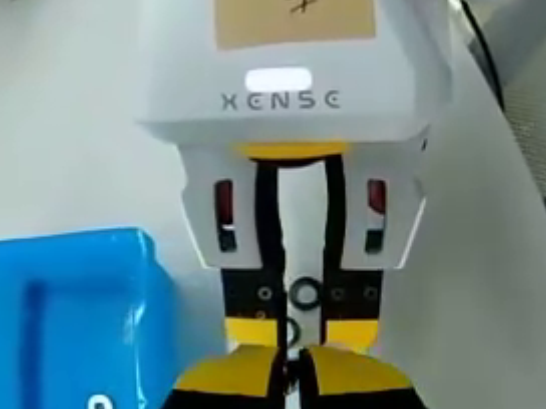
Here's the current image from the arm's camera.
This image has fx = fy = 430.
Given 300 mm, is the point at (394, 225) nearer the camera than that?
Answer:
Yes
Verify: the point at (324, 323) has smaller depth from the camera than the container at pixel (21, 355).
Answer:
Yes
Depth to the point at (73, 327), please. In millimeters, please. Roughly is fine.
Answer:
228 mm
